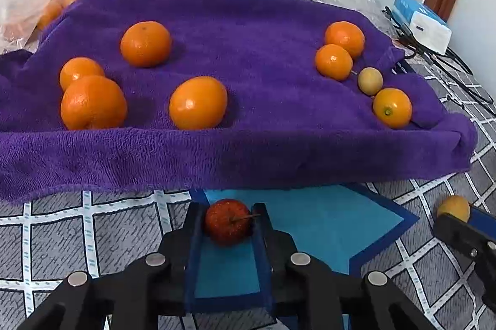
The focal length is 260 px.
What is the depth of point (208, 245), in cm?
11.6
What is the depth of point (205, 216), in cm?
11.1
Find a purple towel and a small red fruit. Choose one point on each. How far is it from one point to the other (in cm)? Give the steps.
Purple towel: pixel (214, 156), depth ≈ 11.6 cm
Small red fruit: pixel (227, 221), depth ≈ 10.7 cm
Offset in the image plane ≈ 2.8 cm
Depth offset = 11.6 - 10.7 = 0.9 cm
Distance = √(offset in the image plane² + depth offset²) = √(2.8² + 0.9²) = 2.9 cm
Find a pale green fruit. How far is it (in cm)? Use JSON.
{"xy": [369, 81], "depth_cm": 18.6}
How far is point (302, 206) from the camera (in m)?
0.134
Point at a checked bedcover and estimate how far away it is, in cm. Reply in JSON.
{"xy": [22, 256], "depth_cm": 9.5}
